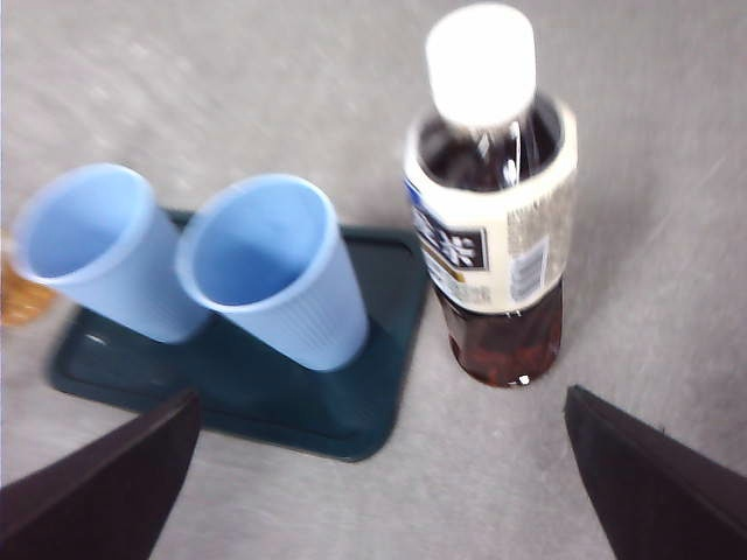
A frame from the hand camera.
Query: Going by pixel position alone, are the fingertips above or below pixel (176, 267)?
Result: Below.
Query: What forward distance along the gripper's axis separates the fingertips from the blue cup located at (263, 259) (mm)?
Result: 202
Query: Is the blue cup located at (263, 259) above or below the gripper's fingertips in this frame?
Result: Above.
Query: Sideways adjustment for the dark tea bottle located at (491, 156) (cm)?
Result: right: 3.4
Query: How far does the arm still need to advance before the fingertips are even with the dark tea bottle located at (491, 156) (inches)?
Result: 2.6
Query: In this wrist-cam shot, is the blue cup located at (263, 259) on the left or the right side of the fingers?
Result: left
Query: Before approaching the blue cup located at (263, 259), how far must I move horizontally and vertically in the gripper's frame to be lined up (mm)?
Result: left: 74, down: 34
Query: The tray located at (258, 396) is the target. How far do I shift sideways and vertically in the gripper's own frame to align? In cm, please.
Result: left: 8.1, down: 12.2
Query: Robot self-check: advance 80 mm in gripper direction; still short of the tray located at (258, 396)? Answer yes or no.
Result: Yes.
